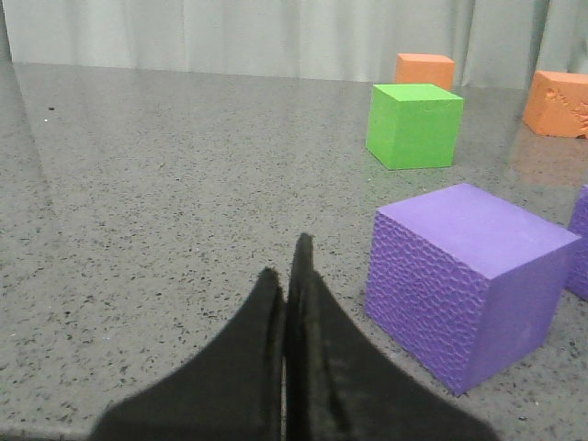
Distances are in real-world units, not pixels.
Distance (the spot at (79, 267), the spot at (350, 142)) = 0.287 m
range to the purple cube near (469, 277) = 0.166 m
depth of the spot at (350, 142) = 0.457 m
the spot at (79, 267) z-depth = 0.252 m
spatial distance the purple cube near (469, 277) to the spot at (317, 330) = 0.099 m
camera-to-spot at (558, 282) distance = 0.191 m
